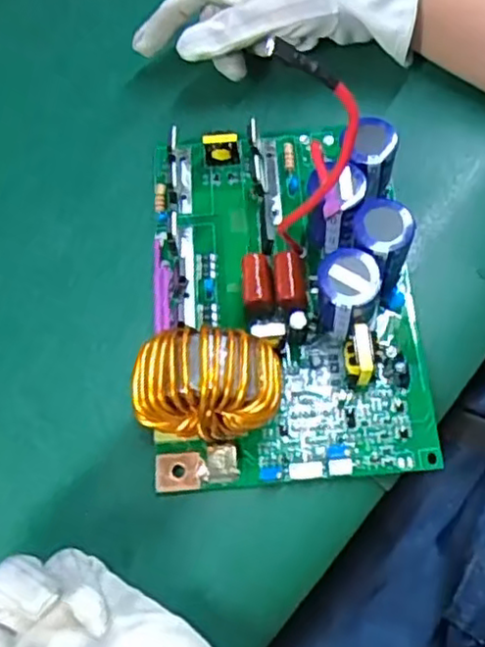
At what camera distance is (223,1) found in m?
0.36

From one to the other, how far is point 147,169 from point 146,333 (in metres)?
0.10

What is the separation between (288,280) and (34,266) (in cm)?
14.7

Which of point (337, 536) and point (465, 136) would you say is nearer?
point (337, 536)

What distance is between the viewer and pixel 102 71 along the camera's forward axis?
1.364 ft

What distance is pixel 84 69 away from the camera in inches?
16.47

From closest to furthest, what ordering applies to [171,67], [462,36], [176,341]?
[176,341]
[462,36]
[171,67]

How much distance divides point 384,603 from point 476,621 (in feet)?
0.30

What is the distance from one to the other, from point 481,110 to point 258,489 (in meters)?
0.26

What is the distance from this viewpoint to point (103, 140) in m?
0.40

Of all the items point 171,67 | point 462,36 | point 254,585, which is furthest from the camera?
point 171,67

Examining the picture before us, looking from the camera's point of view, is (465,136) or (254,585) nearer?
(254,585)

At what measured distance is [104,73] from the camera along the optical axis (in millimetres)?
415

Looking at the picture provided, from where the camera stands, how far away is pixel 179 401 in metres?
0.28

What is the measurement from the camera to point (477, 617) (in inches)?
15.87

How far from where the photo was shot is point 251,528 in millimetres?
329

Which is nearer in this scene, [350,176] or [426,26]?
[350,176]

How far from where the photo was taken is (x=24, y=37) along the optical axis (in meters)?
0.43

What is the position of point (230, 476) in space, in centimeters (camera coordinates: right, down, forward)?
(-0.5, 7.1, 33.1)

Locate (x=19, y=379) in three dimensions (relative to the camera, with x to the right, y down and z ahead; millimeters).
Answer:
(-115, 27, 359)

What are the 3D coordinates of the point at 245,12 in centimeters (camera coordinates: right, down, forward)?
(0.1, -17.2, 34.7)

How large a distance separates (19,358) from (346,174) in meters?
0.20

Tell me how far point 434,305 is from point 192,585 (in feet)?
0.59
